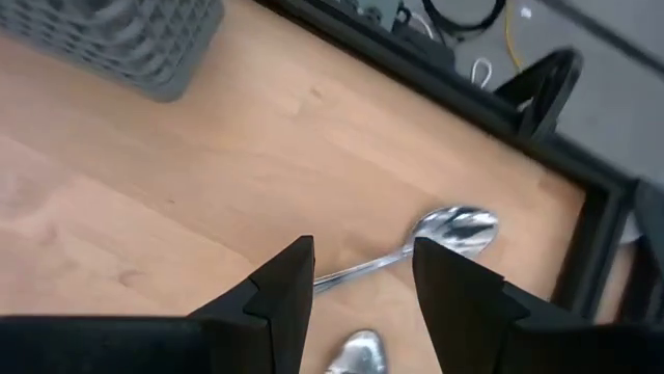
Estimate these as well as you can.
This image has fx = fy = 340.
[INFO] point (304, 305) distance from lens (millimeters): 83
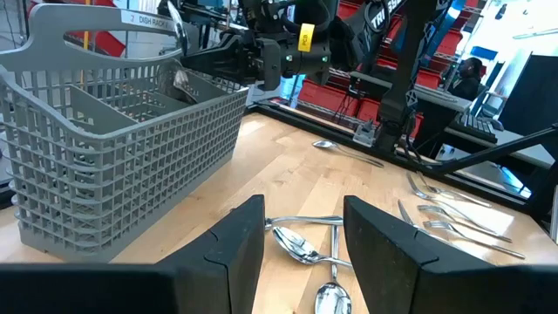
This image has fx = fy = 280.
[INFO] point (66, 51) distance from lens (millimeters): 251
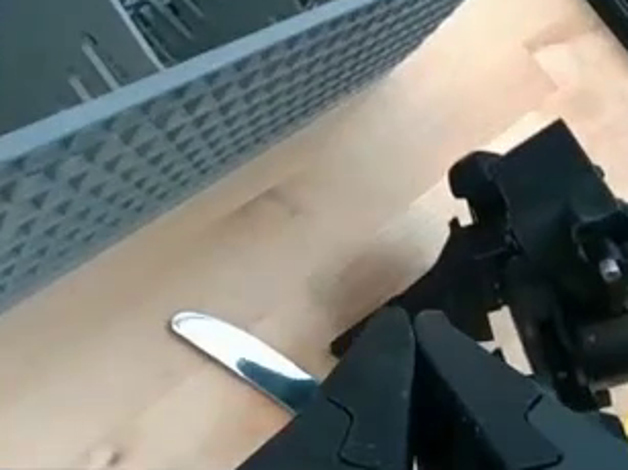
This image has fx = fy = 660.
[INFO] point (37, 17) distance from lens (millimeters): 176
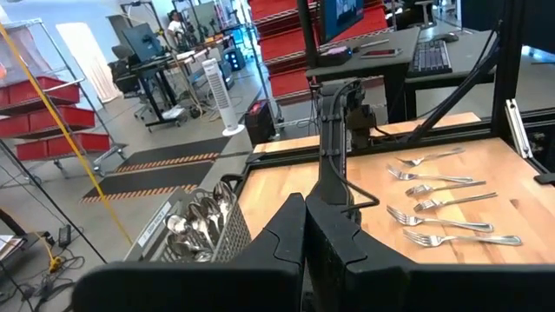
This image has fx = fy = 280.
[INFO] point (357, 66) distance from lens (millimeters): 1201
